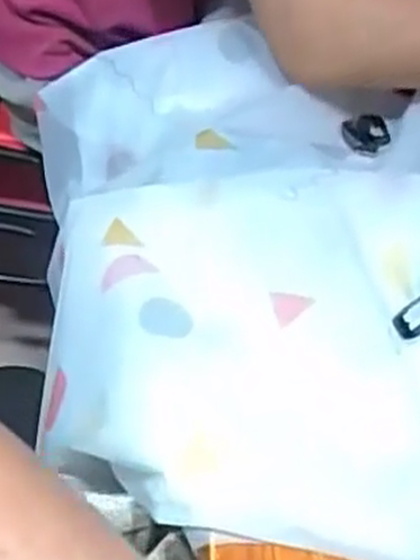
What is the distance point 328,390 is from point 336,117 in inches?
11.43

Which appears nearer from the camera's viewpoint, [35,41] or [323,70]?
[323,70]

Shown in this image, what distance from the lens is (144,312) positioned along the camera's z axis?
1.593 feet

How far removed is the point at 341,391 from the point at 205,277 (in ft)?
0.34

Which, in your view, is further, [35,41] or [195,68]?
[35,41]

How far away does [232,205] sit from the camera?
537mm

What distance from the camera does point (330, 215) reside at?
20.40 inches

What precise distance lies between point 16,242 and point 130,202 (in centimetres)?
47.3

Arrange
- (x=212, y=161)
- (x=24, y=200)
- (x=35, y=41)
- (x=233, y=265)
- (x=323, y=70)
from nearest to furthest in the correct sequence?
(x=233, y=265)
(x=212, y=161)
(x=323, y=70)
(x=35, y=41)
(x=24, y=200)

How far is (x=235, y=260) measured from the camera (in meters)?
0.51

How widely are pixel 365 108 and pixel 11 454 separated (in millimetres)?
467

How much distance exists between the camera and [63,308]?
1.744ft

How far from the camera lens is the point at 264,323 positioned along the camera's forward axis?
18.91 inches

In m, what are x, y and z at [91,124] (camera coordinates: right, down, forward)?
(-0.096, -0.126, 0.684)

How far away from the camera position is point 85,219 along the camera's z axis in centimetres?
56.3

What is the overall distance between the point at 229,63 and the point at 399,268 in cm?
24.6

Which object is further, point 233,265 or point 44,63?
point 44,63

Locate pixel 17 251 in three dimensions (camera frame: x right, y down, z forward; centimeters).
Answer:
(-22.8, -3.4, 100.2)

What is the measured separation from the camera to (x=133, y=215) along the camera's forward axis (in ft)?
1.78

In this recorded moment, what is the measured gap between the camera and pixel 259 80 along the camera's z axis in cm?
67.1

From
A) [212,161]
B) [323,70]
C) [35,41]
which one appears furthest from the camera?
[35,41]

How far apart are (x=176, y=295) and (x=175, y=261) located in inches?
1.03

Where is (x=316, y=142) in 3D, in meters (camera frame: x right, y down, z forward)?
(0.082, -0.105, 0.652)
